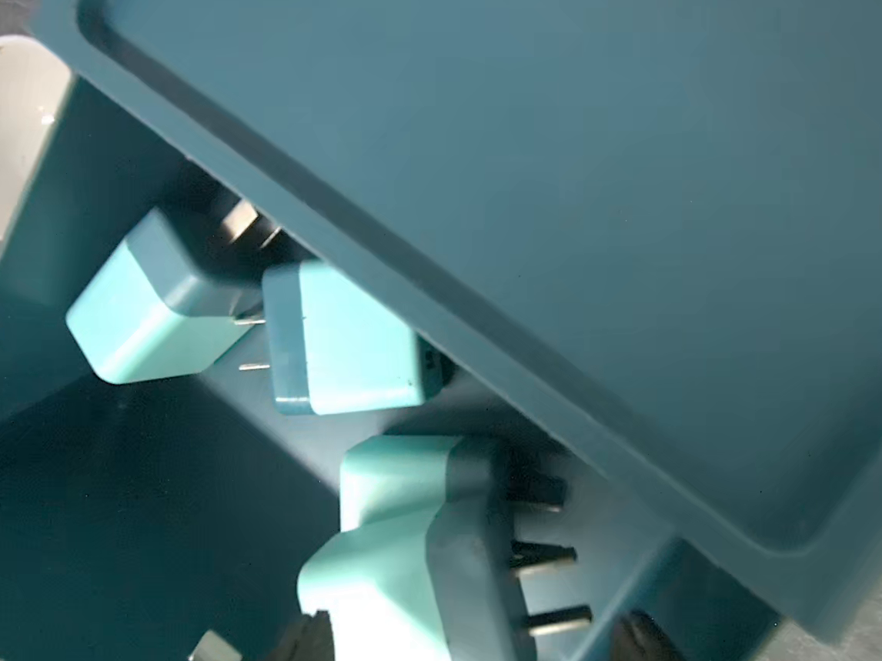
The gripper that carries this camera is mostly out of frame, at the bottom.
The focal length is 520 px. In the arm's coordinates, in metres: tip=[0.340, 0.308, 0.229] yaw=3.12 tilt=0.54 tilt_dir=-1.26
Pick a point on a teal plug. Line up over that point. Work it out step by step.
Teal plug: pixel (154, 318)
Spot straight below the gripper: (489, 593)
Offset right in the image ≈ -0.092 m
Offset up in the image ≈ 0.058 m
Image right, in the arm's axes = (cos(yaw), sin(yaw)) = (cos(3.12), sin(3.12)) = (-1.000, 0.022)
Image up, in the arm's axes = (-sin(yaw), cos(yaw)) = (-0.022, -1.000)
Move = offset right × image right + offset up × image up = -0.092 × (-1.000, 0.022) + 0.058 × (-0.022, -1.000) = (0.091, -0.060) m
Target = tip + move = (0.340, 0.308) + (0.091, -0.060) = (0.431, 0.248) m
Length of the move = √(0.091² + (-0.060)²) = 0.109 m
Lined up before moving (within 0.02 m)? 0.109 ≥ 0.02, so no
